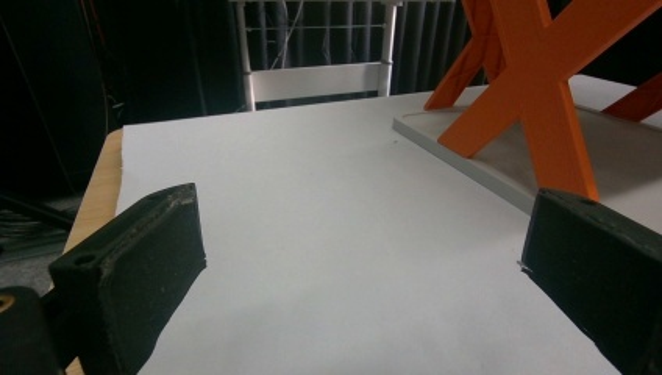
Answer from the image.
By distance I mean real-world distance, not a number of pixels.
The distance of pixel (298, 17) from pixel (264, 188) is about 1946 millimetres.
As the crow flies, pixel (213, 264) to pixel (400, 274) is 101 millimetres.
Relative to the camera, pixel (213, 264) sits at a depth of 185 millimetres.
Pixel (339, 347) lies at a distance from pixel (386, 230) of about 86 millimetres.
